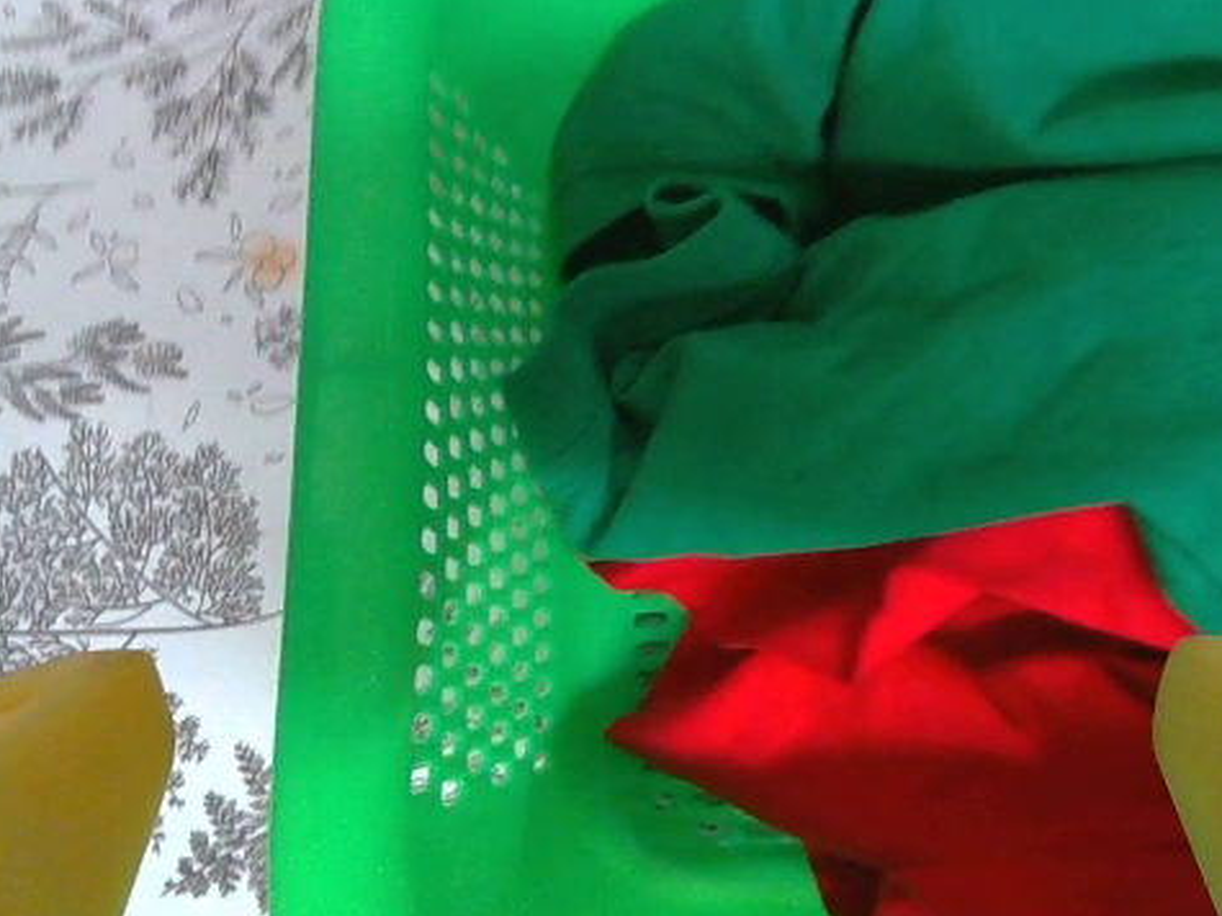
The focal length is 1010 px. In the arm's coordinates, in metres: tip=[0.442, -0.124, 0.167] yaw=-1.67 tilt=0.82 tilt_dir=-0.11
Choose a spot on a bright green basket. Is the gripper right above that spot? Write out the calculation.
Bright green basket: pixel (456, 798)
Going straight down, the gripper lands at: (658, 699)
Offset right in the picture ≈ -0.035 m
Offset up in the picture ≈ -0.016 m
Picture right, in the arm's axes = (cos(yaw), sin(yaw)) = (cos(-1.67), sin(-1.67)) = (-0.099, -0.995)
Picture up, in the arm's axes = (-sin(yaw), cos(yaw)) = (0.995, -0.099)
Move = offset right * picture right + offset up * picture up = -0.035 * (-0.099, -0.995) + (-0.016) * (0.995, -0.099) = (-0.012, 0.036) m
Target = tip + move = (0.442, -0.124) + (-0.012, 0.036) = (0.430, -0.088) m
Distance to move = sqrt((-0.012)^2 + 0.036^2) = 0.038 m
Lined up (within 0.02 m)? 0.038 >= 0.02, so no
